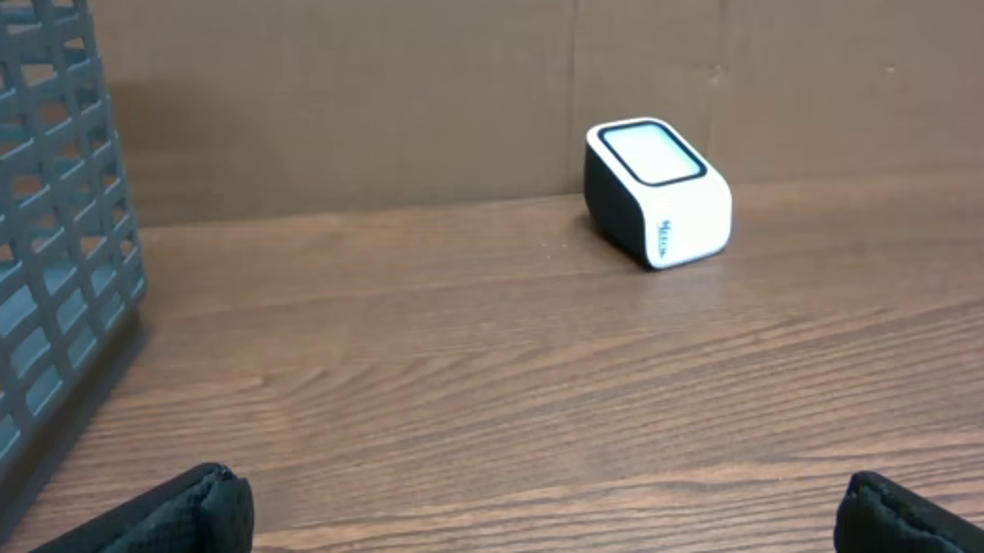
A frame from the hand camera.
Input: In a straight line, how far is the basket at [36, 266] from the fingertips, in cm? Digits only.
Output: 30.6
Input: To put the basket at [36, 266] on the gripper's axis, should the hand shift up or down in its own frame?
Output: down
